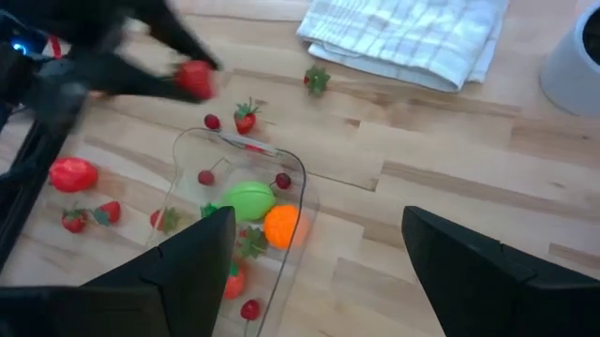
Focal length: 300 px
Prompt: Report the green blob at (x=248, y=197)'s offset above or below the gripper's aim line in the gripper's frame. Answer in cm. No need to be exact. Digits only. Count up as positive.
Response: -11

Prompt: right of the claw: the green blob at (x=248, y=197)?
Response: No

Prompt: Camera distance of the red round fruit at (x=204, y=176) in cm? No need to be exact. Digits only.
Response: 44

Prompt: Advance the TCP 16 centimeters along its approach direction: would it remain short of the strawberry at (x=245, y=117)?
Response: Yes

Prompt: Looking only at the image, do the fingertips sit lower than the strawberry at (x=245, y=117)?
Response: Yes

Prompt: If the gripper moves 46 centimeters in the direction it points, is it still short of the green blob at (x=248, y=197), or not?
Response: No

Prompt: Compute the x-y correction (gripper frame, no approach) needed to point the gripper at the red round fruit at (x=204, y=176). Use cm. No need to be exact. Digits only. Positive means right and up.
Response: -14, -11

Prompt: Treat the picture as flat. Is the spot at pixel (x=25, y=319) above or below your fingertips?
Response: Below

